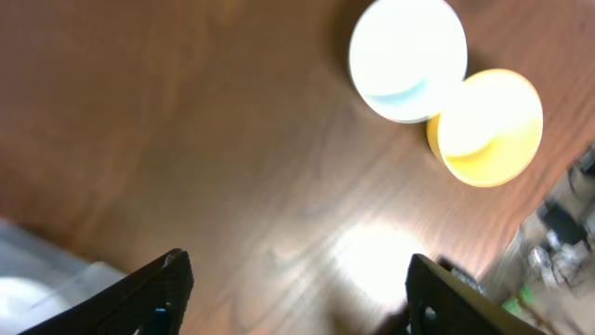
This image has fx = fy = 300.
**How far does the white bowl at [407, 46] sit to either side of the jaws (cm)?**
Right by 12.1 cm

**What is the distance that the fingertips are from the yellow bowl at [484, 131] (cm)?**
36.1 cm

**Is the white bowl at [407, 46] beyond where the jaws end up after a 10 cm advance along their pointing direction?**
Yep

**As seen by the hand camera, should the hand move up or down to line up on the white bowl at [407, 46]?**
Up

